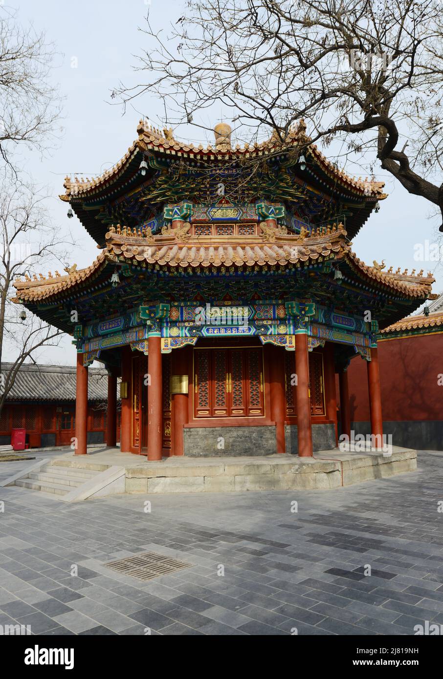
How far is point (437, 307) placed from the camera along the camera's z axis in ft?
65.9

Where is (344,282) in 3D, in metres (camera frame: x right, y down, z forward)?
(2.85, -1.33, 10.55)

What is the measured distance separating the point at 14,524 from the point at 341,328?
8.36 m

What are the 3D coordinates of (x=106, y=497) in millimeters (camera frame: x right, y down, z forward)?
(-2293, 3150, 9078)

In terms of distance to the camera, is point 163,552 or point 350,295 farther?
point 350,295

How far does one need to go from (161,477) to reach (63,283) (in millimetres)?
5317

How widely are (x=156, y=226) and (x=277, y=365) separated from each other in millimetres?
4807

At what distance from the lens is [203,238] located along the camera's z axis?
11367mm

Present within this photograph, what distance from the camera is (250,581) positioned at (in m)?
4.43

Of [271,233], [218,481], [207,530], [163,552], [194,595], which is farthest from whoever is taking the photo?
[271,233]

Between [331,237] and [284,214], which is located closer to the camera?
[331,237]

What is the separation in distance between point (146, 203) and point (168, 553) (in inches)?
350

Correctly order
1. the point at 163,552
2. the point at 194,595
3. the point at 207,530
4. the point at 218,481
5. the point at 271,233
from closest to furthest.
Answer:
the point at 194,595
the point at 163,552
the point at 207,530
the point at 218,481
the point at 271,233

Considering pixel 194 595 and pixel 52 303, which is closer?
pixel 194 595

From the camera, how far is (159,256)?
31.2ft

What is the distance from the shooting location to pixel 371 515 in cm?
715

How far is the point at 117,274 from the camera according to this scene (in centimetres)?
932

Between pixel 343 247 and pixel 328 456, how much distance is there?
15.6ft

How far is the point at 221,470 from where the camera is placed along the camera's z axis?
9.23m

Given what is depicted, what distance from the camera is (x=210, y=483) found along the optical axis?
9.13 metres

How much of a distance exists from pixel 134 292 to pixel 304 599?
745 centimetres

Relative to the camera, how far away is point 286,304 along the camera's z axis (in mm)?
10258

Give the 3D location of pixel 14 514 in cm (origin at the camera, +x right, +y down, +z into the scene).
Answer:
(-365, 310, 805)
